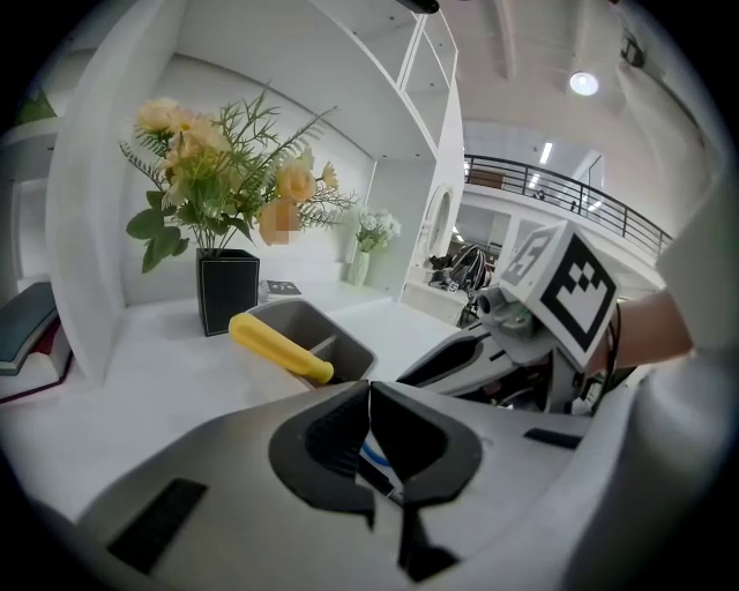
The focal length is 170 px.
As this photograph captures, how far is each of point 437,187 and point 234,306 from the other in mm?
1486

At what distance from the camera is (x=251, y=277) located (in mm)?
235

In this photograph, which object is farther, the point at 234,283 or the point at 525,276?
the point at 234,283

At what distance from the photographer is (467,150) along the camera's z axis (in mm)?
3366

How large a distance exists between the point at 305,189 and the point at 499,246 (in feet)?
16.129

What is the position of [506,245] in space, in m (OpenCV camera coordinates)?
(2.923, -1.082, 3.092)

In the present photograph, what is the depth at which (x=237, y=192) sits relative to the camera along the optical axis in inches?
4.95

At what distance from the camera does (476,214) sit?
3.758 meters

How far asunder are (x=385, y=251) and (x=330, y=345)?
49.0 cm

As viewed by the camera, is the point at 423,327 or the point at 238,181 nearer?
the point at 238,181

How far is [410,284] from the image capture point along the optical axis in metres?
1.150

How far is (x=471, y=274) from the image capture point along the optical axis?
131.5 cm

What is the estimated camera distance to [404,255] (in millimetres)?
585

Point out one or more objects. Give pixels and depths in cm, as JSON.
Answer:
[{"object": "grey organizer bin", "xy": [341, 343], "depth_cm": 20.1}]

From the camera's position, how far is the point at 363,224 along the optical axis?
503 mm

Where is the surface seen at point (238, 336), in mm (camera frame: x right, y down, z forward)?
(-79, 25, 90)

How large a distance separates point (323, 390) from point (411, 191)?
62.6 centimetres

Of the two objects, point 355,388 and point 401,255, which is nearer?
point 355,388
